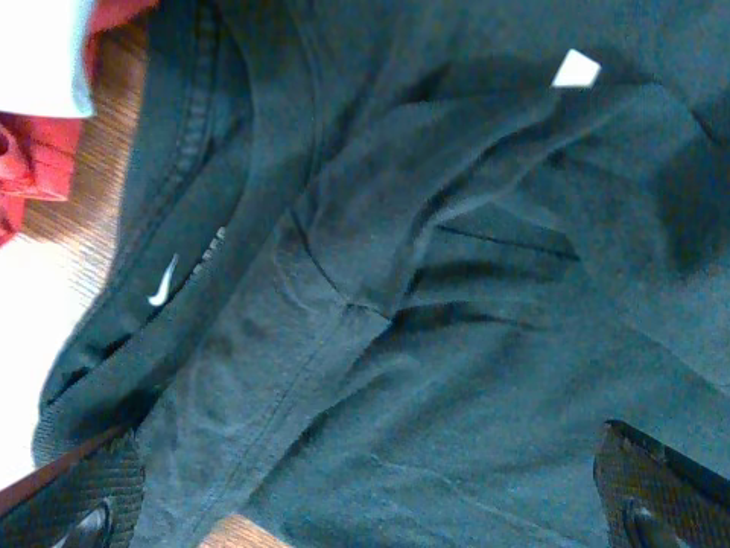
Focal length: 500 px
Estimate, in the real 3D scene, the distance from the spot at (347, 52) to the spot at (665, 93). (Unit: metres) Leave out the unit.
0.107
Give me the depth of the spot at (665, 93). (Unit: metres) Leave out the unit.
0.161
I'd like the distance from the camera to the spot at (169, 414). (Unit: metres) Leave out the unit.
0.171
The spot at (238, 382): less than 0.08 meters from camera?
No.
